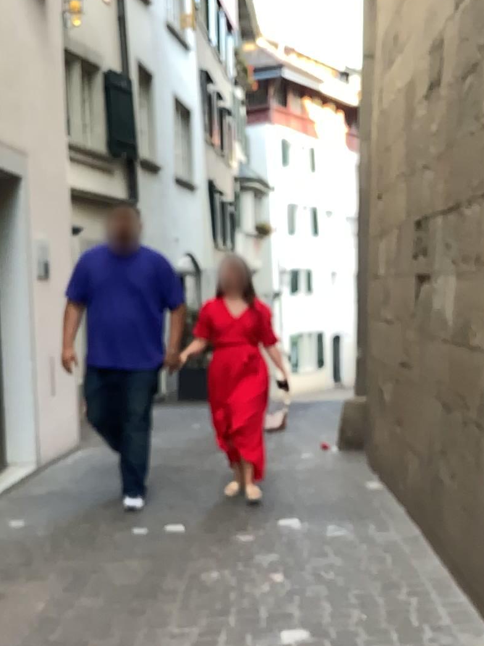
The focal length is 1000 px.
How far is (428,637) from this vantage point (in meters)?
3.45

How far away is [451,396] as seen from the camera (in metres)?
4.36

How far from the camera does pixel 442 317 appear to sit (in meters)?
4.64

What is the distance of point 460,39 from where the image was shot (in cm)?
449

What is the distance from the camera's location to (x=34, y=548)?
16.0 ft

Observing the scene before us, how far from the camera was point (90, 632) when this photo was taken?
3.67 metres

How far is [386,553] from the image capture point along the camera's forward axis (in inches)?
185
